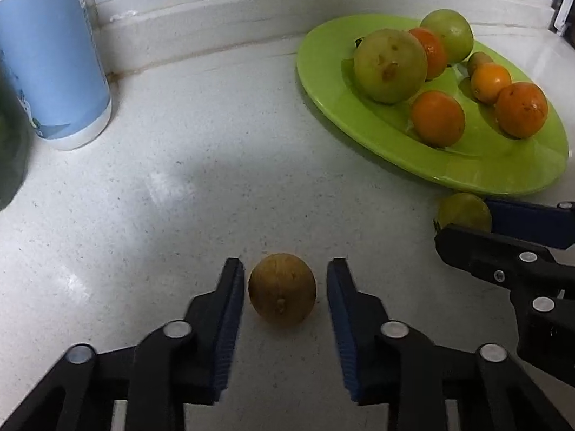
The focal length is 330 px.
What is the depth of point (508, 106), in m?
0.19
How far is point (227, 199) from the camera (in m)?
0.17
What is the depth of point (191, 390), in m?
0.06
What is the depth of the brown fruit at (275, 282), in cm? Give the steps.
Real span ≈ 2.7 cm
Edge pixels: (257, 263), (308, 315)
Span in pixels = sqrt((308 - 257)^2 + (315 - 263)^2) = 73 px
Distance = focal length * real span / span in pixels = 330 * 2.7 / 73 = 12.2 cm
